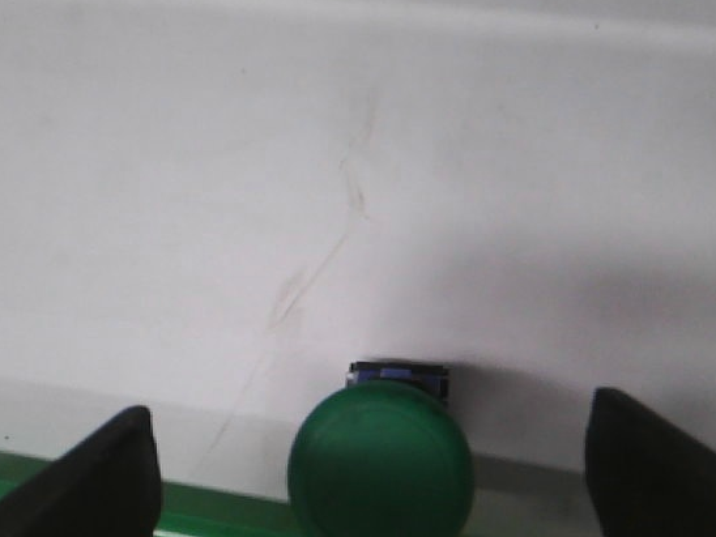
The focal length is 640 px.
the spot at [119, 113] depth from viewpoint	23.0cm
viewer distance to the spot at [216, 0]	23.0cm
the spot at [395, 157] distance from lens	21.7cm
